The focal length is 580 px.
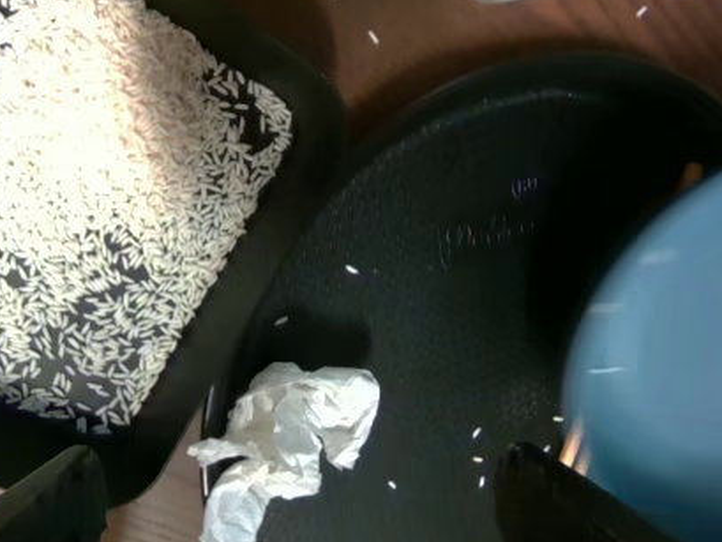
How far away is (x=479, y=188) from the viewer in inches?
11.18

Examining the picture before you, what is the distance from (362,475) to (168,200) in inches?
6.81

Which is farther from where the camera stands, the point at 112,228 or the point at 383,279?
the point at 383,279

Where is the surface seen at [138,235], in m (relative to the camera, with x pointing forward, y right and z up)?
(0.227, -0.091, 0.014)

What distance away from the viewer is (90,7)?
0.657 feet

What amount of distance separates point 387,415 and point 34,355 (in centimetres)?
16.9

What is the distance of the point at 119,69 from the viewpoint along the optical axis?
8.22 inches

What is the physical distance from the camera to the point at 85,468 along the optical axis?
8.8 cm

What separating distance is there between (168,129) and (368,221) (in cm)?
9.6

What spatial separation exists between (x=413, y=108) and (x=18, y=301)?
0.184 m

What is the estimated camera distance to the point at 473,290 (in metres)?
0.298

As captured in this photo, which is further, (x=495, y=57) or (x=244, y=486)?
(x=495, y=57)

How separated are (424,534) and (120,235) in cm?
23.3

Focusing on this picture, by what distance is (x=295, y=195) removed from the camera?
0.813ft

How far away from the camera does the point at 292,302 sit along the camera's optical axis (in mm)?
259

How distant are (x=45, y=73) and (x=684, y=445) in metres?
0.337

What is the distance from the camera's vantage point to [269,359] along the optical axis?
0.261m

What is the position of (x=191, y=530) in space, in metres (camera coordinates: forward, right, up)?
(0.271, -0.083, -0.127)

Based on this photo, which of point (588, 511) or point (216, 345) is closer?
point (588, 511)

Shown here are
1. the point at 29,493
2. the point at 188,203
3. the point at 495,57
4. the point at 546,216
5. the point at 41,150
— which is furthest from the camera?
the point at 546,216

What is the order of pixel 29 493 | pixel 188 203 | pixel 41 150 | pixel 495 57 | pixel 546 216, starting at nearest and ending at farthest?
pixel 29 493, pixel 41 150, pixel 188 203, pixel 495 57, pixel 546 216

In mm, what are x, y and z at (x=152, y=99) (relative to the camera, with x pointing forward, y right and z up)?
(216, -81, 67)

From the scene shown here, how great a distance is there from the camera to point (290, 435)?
236 mm
